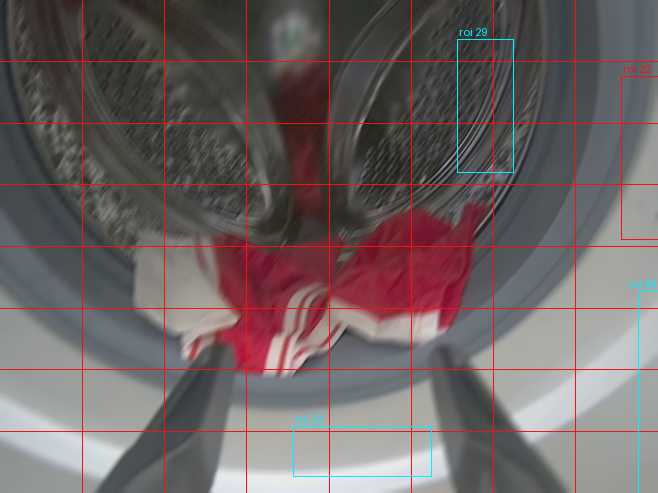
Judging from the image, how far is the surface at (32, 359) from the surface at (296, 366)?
0.150m or so.
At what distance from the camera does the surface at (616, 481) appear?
Roughly 0.342m from the viewpoint.
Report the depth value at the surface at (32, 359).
Roughly 0.272m from the viewpoint.
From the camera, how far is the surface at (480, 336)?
The camera is 0.282m from the surface at (480, 336).
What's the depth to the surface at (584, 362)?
Estimated at 0.276m.
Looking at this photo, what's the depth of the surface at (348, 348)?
It's 0.300m away.
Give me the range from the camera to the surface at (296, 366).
Maybe 0.297m.
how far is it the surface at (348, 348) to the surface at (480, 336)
0.080m
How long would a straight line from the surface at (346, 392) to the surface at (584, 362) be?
It comes to 0.143m.
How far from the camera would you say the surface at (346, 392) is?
0.301m or so.
